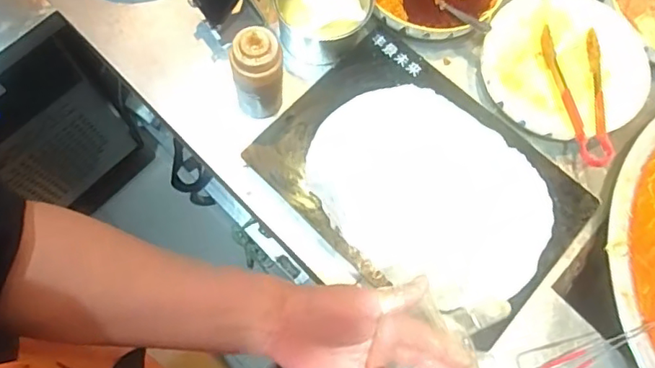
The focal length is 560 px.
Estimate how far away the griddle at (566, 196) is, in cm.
76.5
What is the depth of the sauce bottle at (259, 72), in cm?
74.1
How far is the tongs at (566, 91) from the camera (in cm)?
78.6
